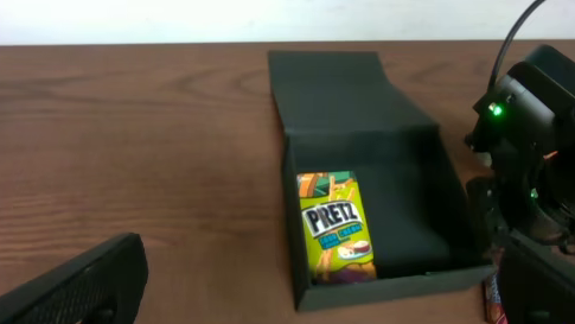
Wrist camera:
Q: State the lateral offset of the box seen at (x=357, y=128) with respect to the gripper tips. Answer in centimetres. Answer in a sentence.
A: It comes to 4.9 centimetres right.
Q: After a 10 centimetres push forward along its pointing axis, is the end effector still shy of the lime-green Pretz packet? True or false?
A: true
Q: If the hand keeps moving straight where it points, how far until the fingertips are level with the box? Answer in centimetres. Tell me briefly.
A: 36.8 centimetres ahead.
Q: Determine the left-right offset of the lime-green Pretz packet from the fingertips. Answer in centimetres. Tell me briefly.
A: 2.0 centimetres right, approximately.
